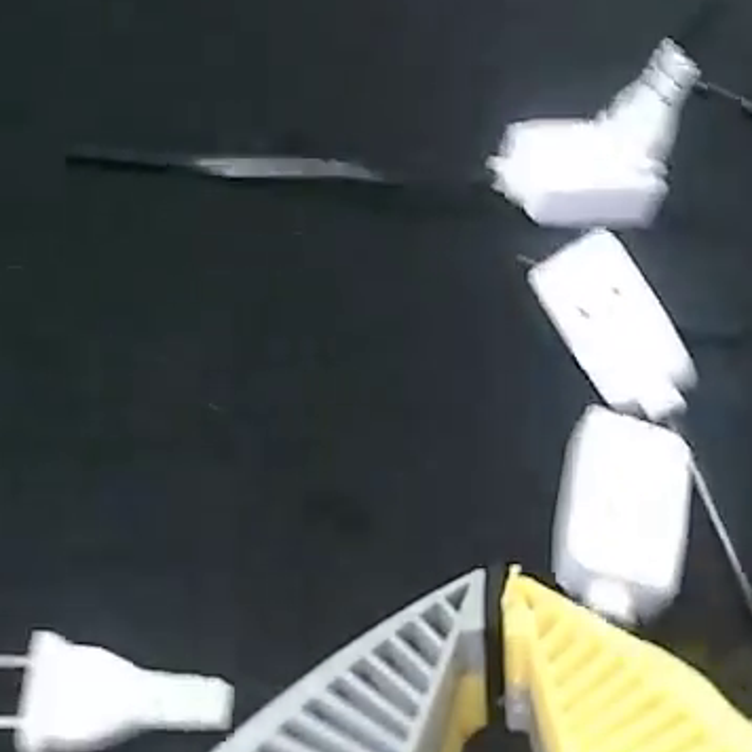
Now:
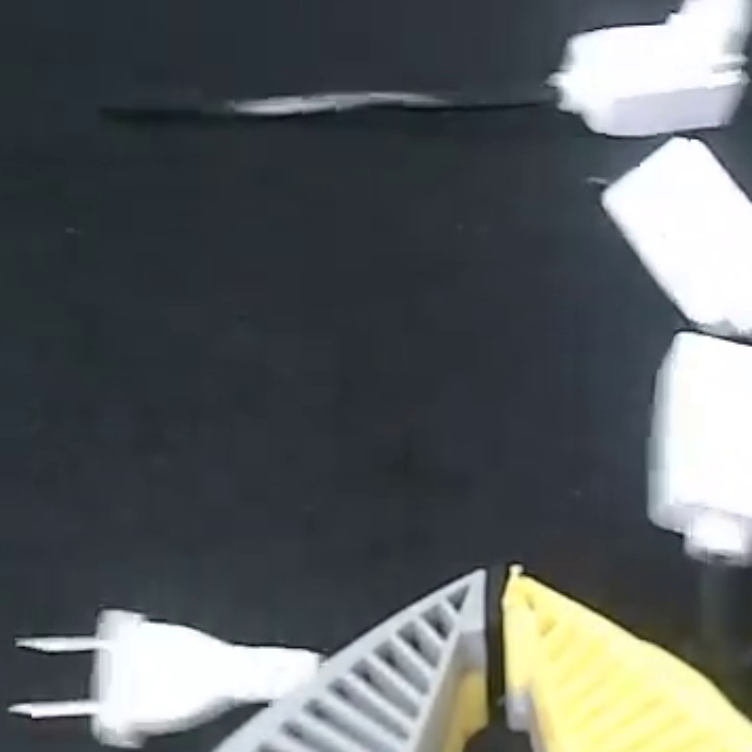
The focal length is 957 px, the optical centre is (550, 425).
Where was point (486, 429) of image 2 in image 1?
[407, 483]
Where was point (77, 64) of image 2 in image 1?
[38, 103]
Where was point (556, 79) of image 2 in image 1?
[494, 163]
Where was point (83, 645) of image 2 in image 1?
[13, 663]
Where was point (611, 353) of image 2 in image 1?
[526, 421]
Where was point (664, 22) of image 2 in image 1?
[593, 119]
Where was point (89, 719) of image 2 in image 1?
[12, 733]
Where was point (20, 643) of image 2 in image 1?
out of view
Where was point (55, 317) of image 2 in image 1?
[1, 346]
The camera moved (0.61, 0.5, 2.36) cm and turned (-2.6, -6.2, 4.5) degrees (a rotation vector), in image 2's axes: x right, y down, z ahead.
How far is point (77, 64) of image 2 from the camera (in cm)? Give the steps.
Match in image 1: (38, 103)
Lens distortion: small
Without the rotation = (38, 103) rotated by (2.6, 6.2, -4.5) degrees = (134, 108)
Parallax in x = 134 − 77 = 57 px
Pixels from centre = 134 − 550 = -416 px
Depth = (focal length × move right − pixels from centre × move ahead) / parallax = (957 × 0.61 − (-416) × 2.36) / 57 = (583.77 − (-981.76)) / 57 = 1565.53 / 57 = 27.5 cm
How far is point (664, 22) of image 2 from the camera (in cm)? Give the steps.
Match in image 1: (593, 119)
Lens distortion: small
Without the rotation = (593, 119) rotated by (2.6, 6.2, -4.5) degrees = (672, 61)
Parallax in y = 61 − 22 = 39 px
Pixels from centre = 61 − 425 = -364 px
Depth = (focal length × move down − pixels from centre × move ahead) / parallax = (957 × 0.5 − (-364) × 2.36) / 39 = (478.5 − (-859.04)) / 39 = 1337.54 / 39 = 34.3 cm
